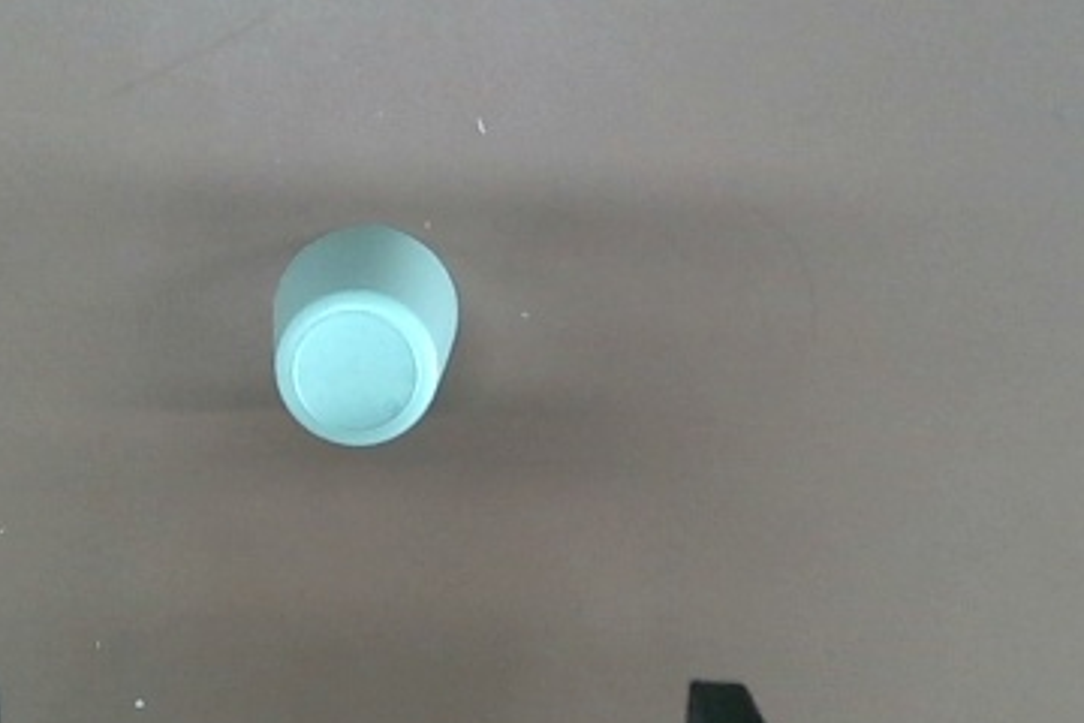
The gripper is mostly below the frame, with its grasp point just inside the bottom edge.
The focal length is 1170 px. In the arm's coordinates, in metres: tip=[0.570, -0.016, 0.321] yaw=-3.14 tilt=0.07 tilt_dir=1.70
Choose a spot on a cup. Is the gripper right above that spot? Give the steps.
Cup: at (359, 338)
Where the gripper would land: (386, 329)
Offset right in the image ≈ -0.010 m
Offset up in the image ≈ -0.003 m
Image right, in the arm's axes = (cos(yaw), sin(yaw)) = (cos(-3.14), sin(-3.14)) = (-1.000, -0.002)
Image up, in the arm's axes = (-sin(yaw), cos(yaw)) = (0.002, -1.000)
Move = offset right × image right + offset up × image up = -0.010 × (-1.000, -0.002) + (-0.003) × (0.002, -1.000) = (0.010, 0.003) m
Target = tip + move = (0.570, -0.016) + (0.010, 0.003) = (0.580, -0.013) m
Distance to move = √(0.010² + 0.003²) = 0.010 m
Lined up (within 0.02 m)? 0.010 < 0.02, so yes
